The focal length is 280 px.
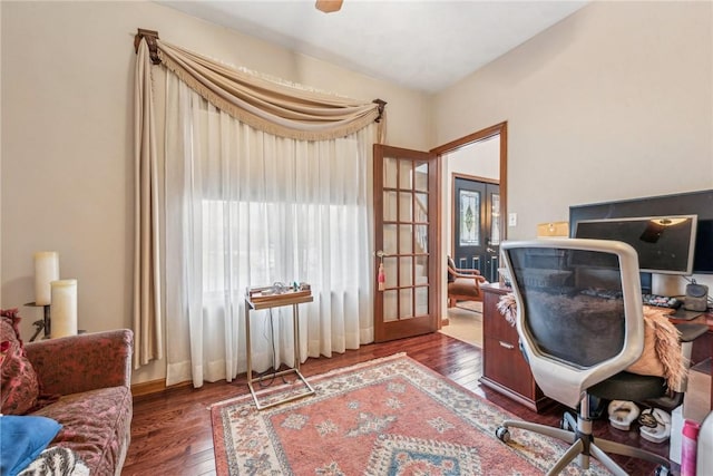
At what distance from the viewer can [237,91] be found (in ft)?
7.29

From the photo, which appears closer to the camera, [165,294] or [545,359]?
[545,359]

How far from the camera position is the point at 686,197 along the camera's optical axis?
150cm

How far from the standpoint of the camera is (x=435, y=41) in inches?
97.1

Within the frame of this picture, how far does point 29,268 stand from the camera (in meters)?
1.75

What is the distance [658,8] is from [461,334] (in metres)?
3.00

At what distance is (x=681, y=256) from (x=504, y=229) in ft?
3.94

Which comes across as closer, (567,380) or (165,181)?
(567,380)

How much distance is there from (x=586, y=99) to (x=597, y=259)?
5.47 feet

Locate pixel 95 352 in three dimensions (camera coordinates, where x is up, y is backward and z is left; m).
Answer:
(-0.55, -1.36, 1.25)

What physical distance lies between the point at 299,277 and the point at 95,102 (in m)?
1.87

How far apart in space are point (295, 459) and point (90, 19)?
299 centimetres

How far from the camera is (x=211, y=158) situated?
2.20 m

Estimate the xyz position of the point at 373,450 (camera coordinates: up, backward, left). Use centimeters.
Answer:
(-111, -148, -9)

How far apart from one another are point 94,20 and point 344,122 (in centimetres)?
187

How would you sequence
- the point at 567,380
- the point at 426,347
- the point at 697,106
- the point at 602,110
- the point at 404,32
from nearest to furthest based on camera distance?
the point at 567,380, the point at 697,106, the point at 602,110, the point at 404,32, the point at 426,347

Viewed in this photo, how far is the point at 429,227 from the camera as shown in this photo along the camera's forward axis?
329cm

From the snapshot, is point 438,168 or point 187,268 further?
point 438,168

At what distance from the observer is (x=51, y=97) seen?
179 cm

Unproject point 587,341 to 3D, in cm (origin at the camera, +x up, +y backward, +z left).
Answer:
(-42, -116, -95)

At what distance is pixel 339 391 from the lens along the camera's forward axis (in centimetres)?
203

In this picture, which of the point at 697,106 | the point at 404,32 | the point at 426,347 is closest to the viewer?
the point at 697,106

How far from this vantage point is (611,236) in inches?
67.1
